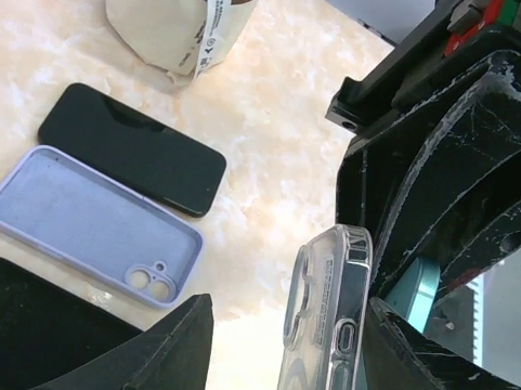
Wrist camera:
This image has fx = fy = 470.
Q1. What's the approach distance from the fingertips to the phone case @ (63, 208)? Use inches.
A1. ~6.7 in

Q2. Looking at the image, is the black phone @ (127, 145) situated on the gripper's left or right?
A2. Left

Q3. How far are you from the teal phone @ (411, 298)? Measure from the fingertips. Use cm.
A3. ~4.1 cm

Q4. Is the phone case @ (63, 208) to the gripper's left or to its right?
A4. Left

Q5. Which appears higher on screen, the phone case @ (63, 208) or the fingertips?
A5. The phone case @ (63, 208)

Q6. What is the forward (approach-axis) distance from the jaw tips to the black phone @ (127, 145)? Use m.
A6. ~0.239 m

